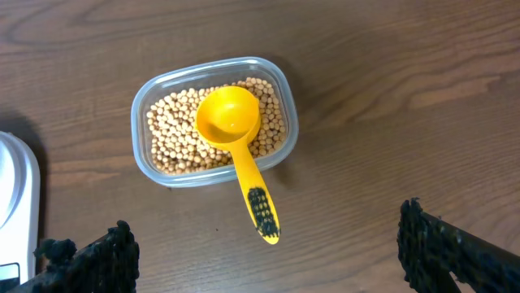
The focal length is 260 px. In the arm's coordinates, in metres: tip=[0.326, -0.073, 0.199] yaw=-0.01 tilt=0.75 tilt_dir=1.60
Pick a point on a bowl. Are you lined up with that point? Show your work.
Bowl: at (210, 74)
Where the gripper would land if lowered vertically: (262, 237)
Error right in the image: about -0.057 m
Error up in the image: about 0.162 m
Image right, in the arm's axes = (cos(yaw), sin(yaw)) = (cos(-0.01), sin(-0.01)) = (1.000, -0.010)
Image up, in the arm's axes = (-sin(yaw), cos(yaw)) = (0.010, 1.000)
Move = error right * image right + error up * image up = -0.057 * (1.000, -0.010) + 0.162 * (0.010, 1.000) = (-0.055, 0.163) m
Target = tip + move = (0.326, -0.073) + (-0.055, 0.163) = (0.271, 0.090) m
Distance to move = sqrt((-0.055)^2 + 0.163^2) = 0.172 m
Lined up (within 0.02 m)? 0.172 >= 0.02, so no
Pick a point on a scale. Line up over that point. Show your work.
Scale: at (19, 163)
Where the gripper would land if lowered vertically: (262, 237)
Error right in the image: about -0.281 m
Error up in the image: about 0.076 m
Image right, in the arm's axes = (cos(yaw), sin(yaw)) = (cos(-0.01), sin(-0.01)) = (1.000, -0.010)
Image up, in the arm's axes = (-sin(yaw), cos(yaw)) = (0.010, 1.000)
Move = error right * image right + error up * image up = -0.281 * (1.000, -0.010) + 0.076 * (0.010, 1.000) = (-0.280, 0.079) m
Target = tip + move = (0.326, -0.073) + (-0.280, 0.079) = (0.046, 0.006) m
Distance to move = sqrt((-0.280)^2 + 0.079^2) = 0.291 m
Lined up before the move (within 0.02 m)? 0.291 >= 0.02, so no
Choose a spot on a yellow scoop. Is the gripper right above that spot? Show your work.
Yellow scoop: at (228, 112)
Where the gripper would land if lowered vertically: (262, 237)
Error right in the image: about -0.037 m
Error up in the image: about 0.126 m
Image right, in the arm's axes = (cos(yaw), sin(yaw)) = (cos(-0.01), sin(-0.01)) = (1.000, -0.010)
Image up, in the arm's axes = (-sin(yaw), cos(yaw)) = (0.010, 1.000)
Move = error right * image right + error up * image up = -0.037 * (1.000, -0.010) + 0.126 * (0.010, 1.000) = (-0.036, 0.126) m
Target = tip + move = (0.326, -0.073) + (-0.036, 0.126) = (0.290, 0.053) m
Distance to move = sqrt((-0.036)^2 + 0.126^2) = 0.131 m
Lined up (within 0.02 m)? 0.131 >= 0.02, so no
